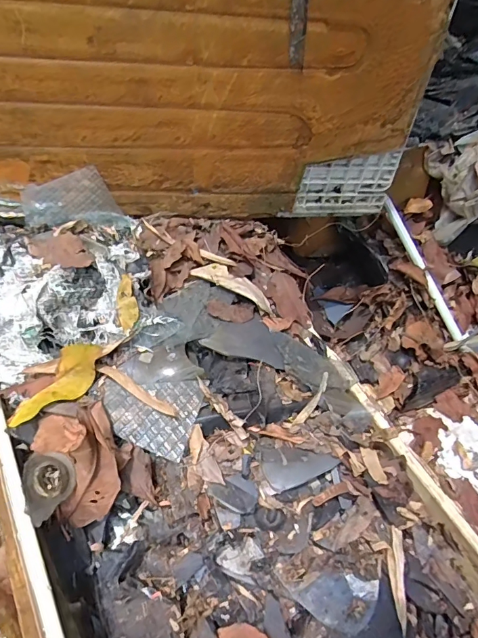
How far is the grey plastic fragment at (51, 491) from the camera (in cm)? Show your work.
Edges: (38, 453), (38, 527)
Real span ≈ 9.7 cm
Span in the image = 527 − 453 = 74 px
Focal length ≈ 420 px
Distance = focal length × real span ÷ span in the image = 420 × 9.7 ÷ 74 = 55.1 cm
